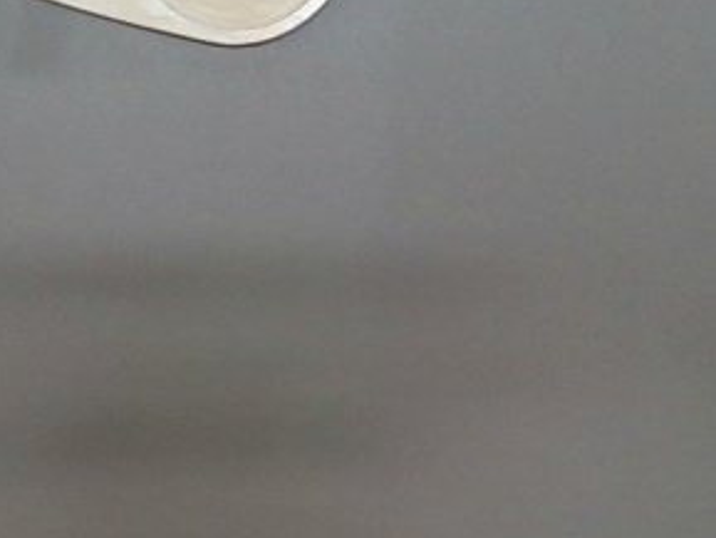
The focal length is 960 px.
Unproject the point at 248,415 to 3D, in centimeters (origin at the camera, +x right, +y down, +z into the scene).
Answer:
(-6.9, 9.3, 60.0)

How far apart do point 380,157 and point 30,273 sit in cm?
22.0

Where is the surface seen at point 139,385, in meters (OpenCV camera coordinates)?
(-0.136, 0.073, 0.586)

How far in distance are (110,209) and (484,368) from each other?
25.2 cm

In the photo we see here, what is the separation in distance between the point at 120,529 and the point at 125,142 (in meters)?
0.249

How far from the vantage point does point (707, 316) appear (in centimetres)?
63.1

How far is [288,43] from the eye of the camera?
0.559 metres

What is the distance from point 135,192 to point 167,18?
3.91 inches

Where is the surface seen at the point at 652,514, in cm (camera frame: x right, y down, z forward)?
(19.5, 16.4, 65.5)

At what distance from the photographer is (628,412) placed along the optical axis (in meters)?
0.637

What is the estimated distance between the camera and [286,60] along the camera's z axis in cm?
56.1

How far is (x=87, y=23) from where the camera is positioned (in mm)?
540

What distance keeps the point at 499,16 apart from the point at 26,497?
411 mm

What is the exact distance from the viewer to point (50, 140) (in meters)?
0.549

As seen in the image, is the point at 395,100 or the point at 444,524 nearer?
the point at 395,100

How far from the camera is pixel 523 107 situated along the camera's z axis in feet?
1.925

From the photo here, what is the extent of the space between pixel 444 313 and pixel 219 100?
0.188 meters

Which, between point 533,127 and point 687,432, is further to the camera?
point 687,432

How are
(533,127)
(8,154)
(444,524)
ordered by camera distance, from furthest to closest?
1. (444,524)
2. (533,127)
3. (8,154)

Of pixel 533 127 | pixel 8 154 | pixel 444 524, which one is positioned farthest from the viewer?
pixel 444 524

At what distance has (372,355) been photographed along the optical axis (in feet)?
1.983

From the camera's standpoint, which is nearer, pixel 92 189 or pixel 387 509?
pixel 92 189

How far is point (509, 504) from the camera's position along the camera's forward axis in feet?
2.096
